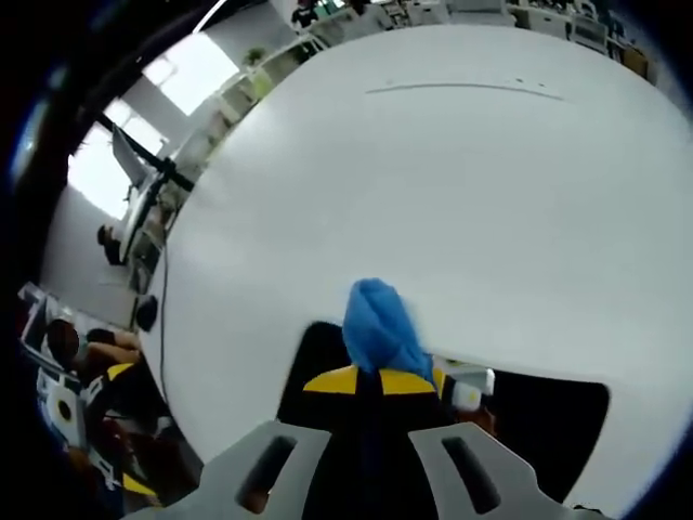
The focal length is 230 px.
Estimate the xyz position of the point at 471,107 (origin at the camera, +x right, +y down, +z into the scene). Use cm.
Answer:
(13.1, -18.1, 19.3)

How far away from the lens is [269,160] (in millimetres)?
310

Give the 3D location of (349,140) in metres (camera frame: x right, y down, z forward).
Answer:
(-0.010, -0.150, 0.245)

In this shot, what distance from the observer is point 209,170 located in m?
0.461

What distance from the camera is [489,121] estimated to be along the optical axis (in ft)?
0.576

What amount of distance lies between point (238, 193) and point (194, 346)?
235mm

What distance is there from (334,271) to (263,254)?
9.4 cm

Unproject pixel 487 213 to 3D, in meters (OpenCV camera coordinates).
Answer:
(0.096, -0.038, 0.146)

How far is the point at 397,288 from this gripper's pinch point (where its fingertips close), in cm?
5.0

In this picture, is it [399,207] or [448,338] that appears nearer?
[448,338]

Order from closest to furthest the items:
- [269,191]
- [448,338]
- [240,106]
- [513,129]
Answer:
[448,338]
[513,129]
[269,191]
[240,106]

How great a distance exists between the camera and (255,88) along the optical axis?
8.600 feet

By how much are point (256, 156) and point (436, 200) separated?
13.03 inches

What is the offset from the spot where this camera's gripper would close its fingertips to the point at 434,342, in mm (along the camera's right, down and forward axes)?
(36, -7, 3)

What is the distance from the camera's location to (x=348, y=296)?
167 mm

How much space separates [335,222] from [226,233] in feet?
0.593

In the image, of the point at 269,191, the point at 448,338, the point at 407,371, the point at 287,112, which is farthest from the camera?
the point at 287,112

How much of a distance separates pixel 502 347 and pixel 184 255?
0.469 m

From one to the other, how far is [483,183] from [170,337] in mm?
461

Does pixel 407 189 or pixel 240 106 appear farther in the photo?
pixel 240 106

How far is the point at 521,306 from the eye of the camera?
115mm

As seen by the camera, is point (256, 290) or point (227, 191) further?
point (227, 191)

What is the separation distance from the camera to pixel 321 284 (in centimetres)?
18.1

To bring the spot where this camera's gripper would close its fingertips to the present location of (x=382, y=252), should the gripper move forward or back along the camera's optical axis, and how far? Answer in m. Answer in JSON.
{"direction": "forward", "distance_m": 0.042}

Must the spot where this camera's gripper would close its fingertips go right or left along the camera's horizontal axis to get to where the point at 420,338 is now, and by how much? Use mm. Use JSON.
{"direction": "right", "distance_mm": 28}

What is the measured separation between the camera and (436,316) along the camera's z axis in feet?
0.446

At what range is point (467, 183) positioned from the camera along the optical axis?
0.162 metres
